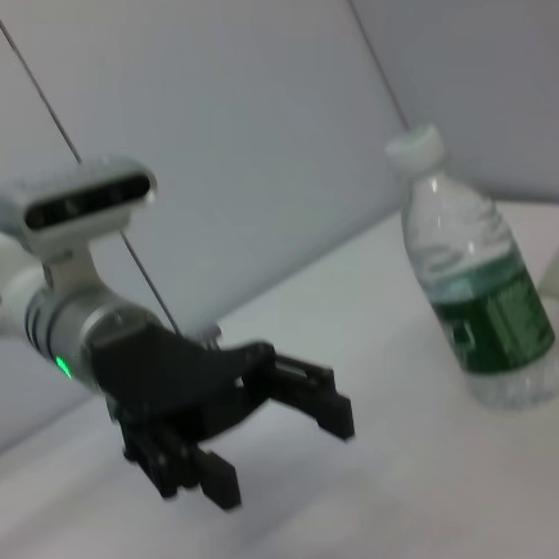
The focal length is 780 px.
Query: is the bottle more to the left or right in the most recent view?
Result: right
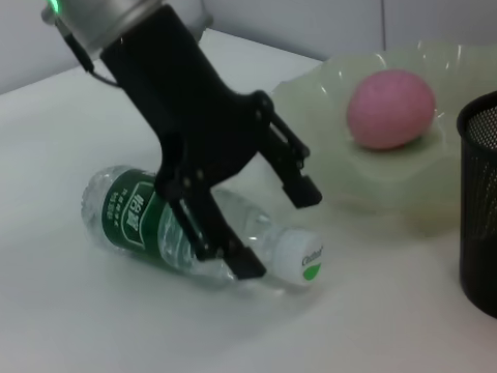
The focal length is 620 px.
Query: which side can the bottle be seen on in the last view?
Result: left
